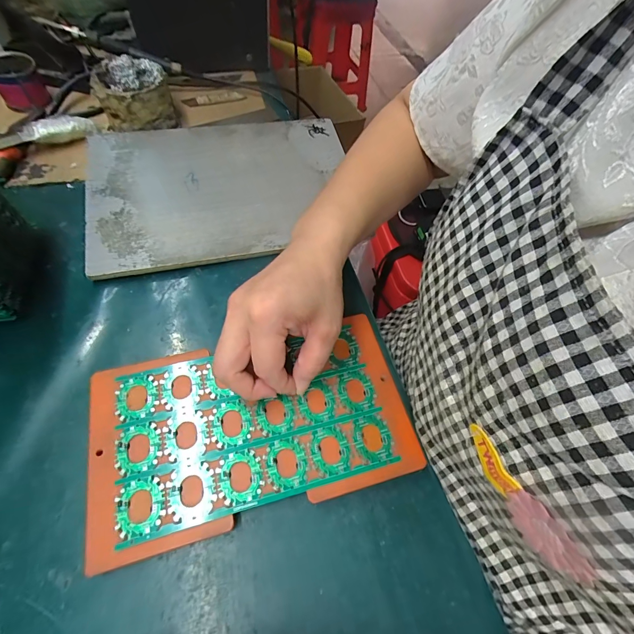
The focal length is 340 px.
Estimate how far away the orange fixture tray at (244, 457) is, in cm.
27.0
